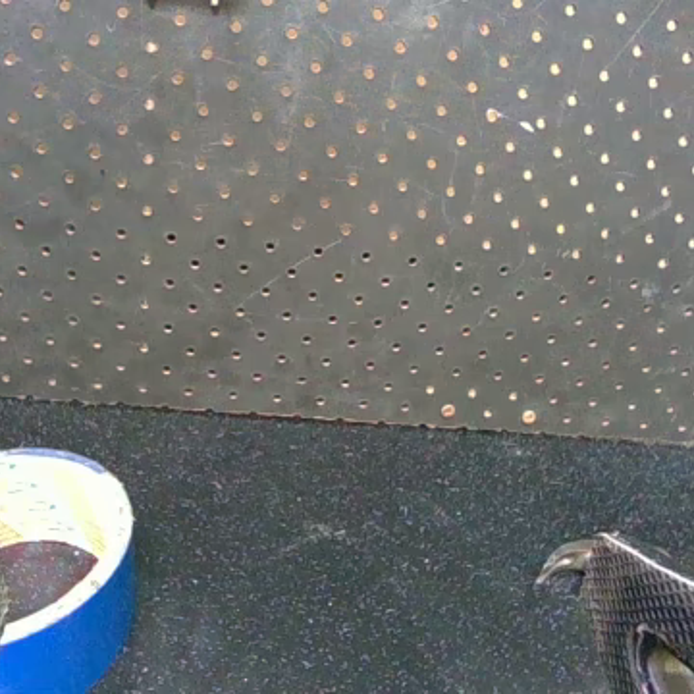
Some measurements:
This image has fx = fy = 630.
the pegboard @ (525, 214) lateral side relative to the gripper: Right.
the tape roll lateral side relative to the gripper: Left.
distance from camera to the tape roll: 25.6 centimeters.
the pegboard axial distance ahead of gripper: 24.4 centimeters.
